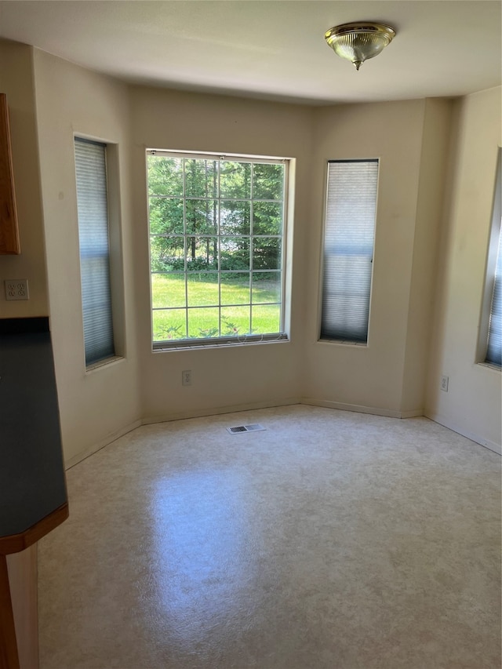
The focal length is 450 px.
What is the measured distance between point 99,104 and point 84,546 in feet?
8.39

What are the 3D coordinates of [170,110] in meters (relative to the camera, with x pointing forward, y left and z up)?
(3.16, 0.57, 1.58)

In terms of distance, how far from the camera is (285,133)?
3492 millimetres

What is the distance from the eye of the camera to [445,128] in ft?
11.0

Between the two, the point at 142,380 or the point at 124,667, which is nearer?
the point at 124,667

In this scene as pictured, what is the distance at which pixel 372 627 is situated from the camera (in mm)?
1712

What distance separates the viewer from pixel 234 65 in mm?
2521

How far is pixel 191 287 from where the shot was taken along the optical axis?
140 inches

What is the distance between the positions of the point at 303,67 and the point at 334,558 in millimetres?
2601

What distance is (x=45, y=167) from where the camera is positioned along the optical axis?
2475mm

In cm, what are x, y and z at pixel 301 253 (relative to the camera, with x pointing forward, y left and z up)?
(374, -42, 68)

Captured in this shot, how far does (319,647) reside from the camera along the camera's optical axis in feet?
5.32

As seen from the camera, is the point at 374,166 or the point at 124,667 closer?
the point at 124,667

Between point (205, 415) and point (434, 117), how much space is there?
2894 millimetres

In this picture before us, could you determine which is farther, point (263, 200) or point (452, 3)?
point (263, 200)

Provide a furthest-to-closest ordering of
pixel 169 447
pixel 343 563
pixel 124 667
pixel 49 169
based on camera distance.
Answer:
1. pixel 169 447
2. pixel 49 169
3. pixel 343 563
4. pixel 124 667

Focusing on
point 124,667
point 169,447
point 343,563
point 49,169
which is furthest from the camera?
point 169,447

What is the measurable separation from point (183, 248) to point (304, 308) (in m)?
1.16

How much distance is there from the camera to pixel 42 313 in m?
2.51

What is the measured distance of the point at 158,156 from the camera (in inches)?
129

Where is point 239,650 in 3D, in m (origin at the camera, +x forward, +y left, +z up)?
(1.60, 0.04, -1.13)

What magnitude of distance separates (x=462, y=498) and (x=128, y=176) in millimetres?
2973

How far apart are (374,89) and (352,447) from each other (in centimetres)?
246
